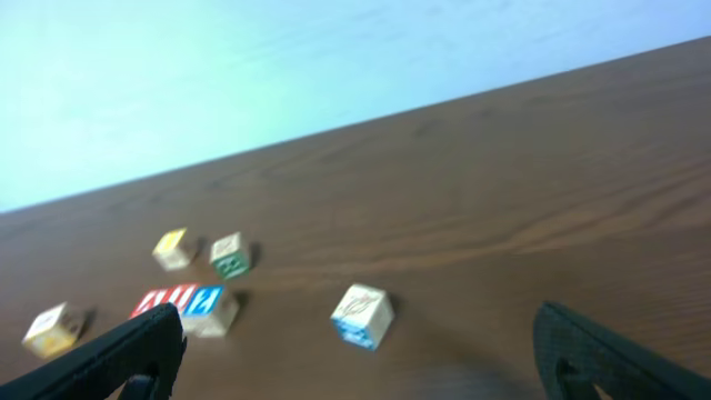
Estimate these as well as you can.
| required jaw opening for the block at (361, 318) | 4 cm |
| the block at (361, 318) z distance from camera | 25 cm |
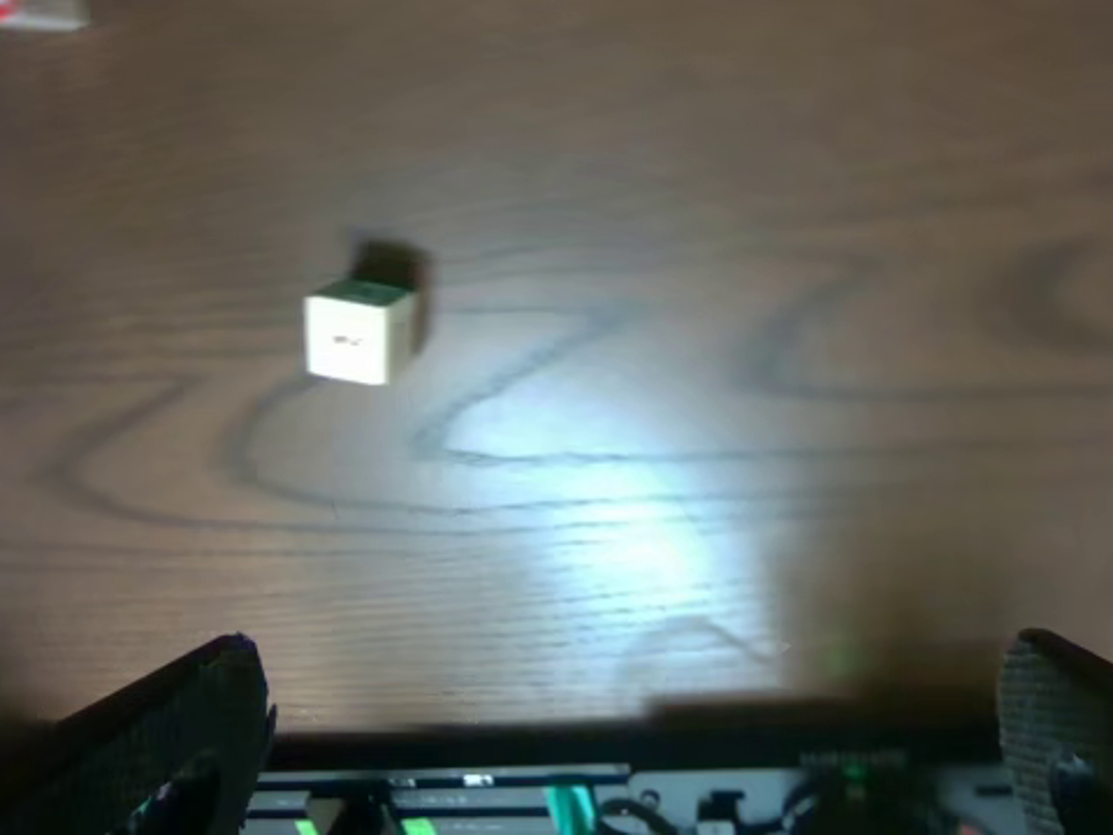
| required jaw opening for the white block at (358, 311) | 4 cm |
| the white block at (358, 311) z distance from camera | 27 cm |
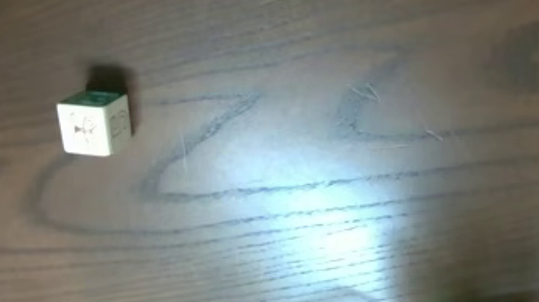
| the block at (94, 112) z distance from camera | 29 cm |
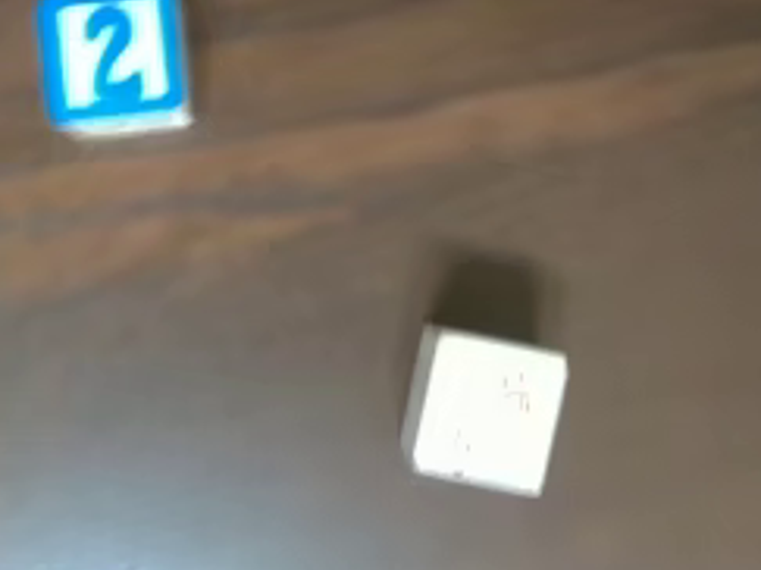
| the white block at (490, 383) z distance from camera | 23 cm |
